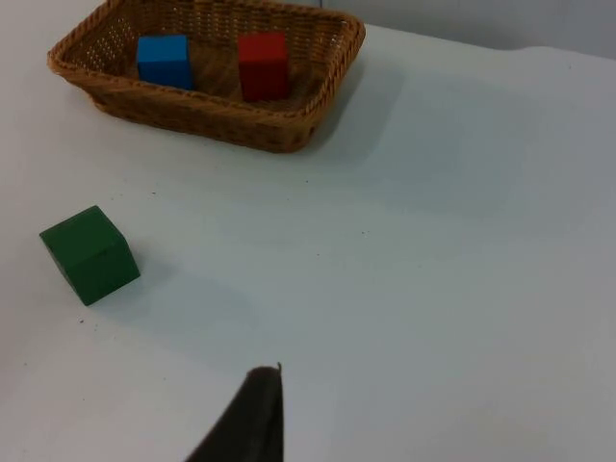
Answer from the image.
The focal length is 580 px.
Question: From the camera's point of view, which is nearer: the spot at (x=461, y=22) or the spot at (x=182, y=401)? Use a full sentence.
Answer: The spot at (x=461, y=22) and the spot at (x=182, y=401) differ in depth, and the closer of them is the spot at (x=182, y=401).

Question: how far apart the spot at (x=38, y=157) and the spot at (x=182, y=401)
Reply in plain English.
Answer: Straight-line distance, the spot at (x=38, y=157) to the spot at (x=182, y=401): 32.3 cm.

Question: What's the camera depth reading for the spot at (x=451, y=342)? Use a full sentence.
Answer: The estimated depth of the spot at (x=451, y=342) from the camera is 44.2 cm.

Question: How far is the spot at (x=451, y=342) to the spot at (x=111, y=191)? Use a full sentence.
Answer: The 3D distance between the spot at (x=451, y=342) and the spot at (x=111, y=191) comes to 34.0 cm.

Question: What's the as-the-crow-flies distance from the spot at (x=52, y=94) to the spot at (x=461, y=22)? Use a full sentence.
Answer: A straight line from the spot at (x=52, y=94) to the spot at (x=461, y=22) would be 48.9 cm long.

